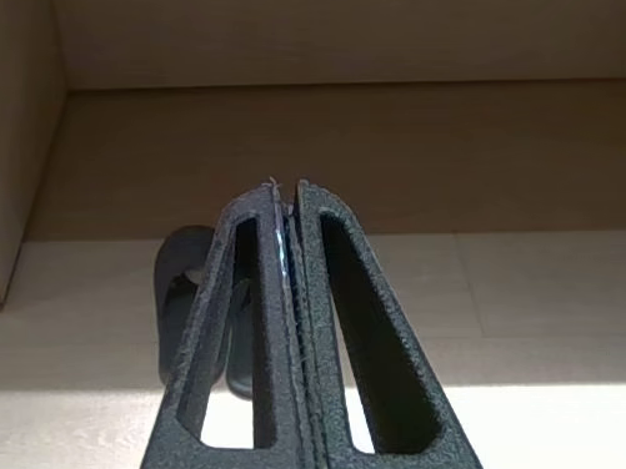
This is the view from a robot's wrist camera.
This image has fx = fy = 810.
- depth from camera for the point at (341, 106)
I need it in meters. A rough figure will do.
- 1.37 m
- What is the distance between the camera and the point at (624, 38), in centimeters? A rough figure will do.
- 141 cm
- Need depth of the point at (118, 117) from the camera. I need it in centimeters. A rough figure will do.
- 133 cm
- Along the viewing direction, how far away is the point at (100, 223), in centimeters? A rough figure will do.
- 114 cm
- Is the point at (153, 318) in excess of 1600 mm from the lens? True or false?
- false
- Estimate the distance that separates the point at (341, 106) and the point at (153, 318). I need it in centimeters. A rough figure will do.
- 54 cm
